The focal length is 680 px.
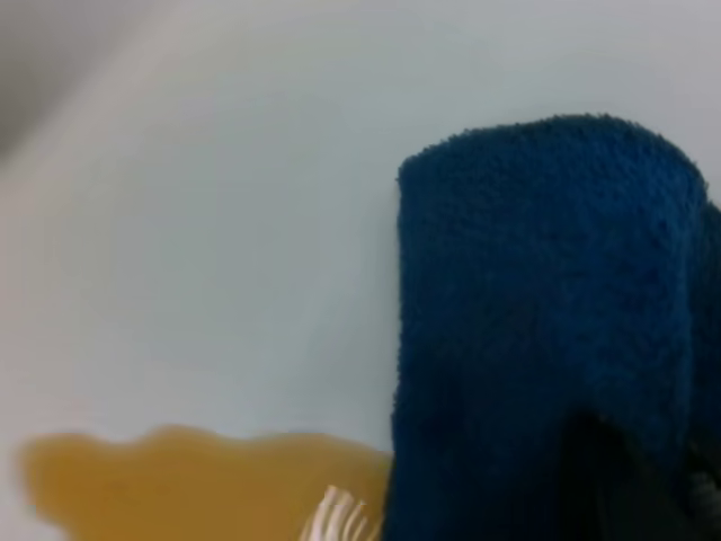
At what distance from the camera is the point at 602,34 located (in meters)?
0.16

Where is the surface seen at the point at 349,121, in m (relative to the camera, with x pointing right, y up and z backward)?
(-0.001, 0.035, -0.154)

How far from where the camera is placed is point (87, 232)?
14.7cm

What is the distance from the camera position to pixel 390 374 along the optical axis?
0.14 meters

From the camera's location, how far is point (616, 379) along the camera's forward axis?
115 mm

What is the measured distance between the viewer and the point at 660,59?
158 millimetres

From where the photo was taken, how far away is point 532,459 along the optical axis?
0.12 m

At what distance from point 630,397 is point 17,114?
13.8 cm

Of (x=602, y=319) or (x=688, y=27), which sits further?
(x=688, y=27)

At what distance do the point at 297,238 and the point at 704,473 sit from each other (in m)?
0.09

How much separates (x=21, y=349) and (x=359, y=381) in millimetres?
69

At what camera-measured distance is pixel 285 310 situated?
0.14m

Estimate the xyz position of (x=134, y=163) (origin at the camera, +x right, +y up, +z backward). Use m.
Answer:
(-0.048, 0.025, -0.151)

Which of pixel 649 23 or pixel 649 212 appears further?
pixel 649 23

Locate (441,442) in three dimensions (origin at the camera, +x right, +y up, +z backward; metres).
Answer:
(0.016, -0.030, -0.125)

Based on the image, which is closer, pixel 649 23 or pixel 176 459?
pixel 176 459

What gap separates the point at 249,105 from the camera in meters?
0.15

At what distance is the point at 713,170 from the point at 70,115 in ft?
0.47

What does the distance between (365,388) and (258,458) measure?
25 mm

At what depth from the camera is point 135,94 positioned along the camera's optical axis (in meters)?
0.15
